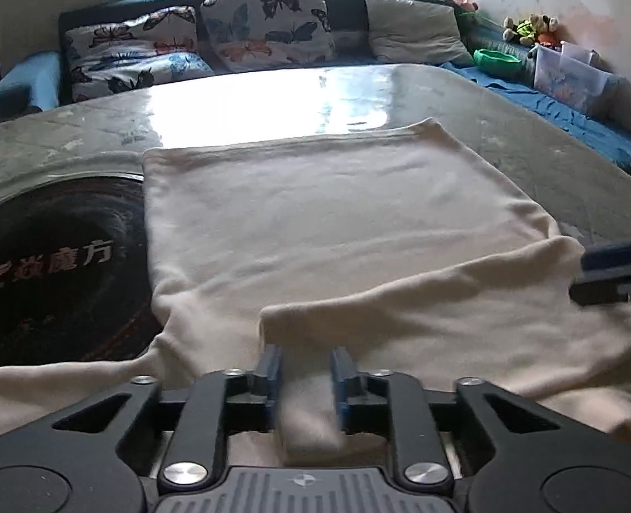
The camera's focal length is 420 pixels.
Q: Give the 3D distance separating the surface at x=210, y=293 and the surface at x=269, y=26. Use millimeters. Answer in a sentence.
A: The Euclidean distance from the surface at x=210, y=293 to the surface at x=269, y=26 measures 1861 millimetres.
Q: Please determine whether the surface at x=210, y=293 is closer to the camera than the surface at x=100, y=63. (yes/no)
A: yes
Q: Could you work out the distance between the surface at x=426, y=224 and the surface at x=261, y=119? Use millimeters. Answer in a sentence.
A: The distance of the surface at x=426, y=224 from the surface at x=261, y=119 is about 228 millimetres.
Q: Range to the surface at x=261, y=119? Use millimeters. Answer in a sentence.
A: Measured from the camera, the surface at x=261, y=119 is 411 millimetres away.
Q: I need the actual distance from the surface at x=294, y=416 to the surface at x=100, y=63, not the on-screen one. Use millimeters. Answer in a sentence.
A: The Euclidean distance from the surface at x=294, y=416 to the surface at x=100, y=63 measures 1756 millimetres.
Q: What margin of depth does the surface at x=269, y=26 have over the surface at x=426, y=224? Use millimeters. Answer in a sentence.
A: Seen from the camera, the surface at x=269, y=26 lies further off than the surface at x=426, y=224 by about 1442 millimetres.
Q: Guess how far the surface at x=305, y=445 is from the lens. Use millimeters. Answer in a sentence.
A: Measured from the camera, the surface at x=305, y=445 is 145 millimetres away.
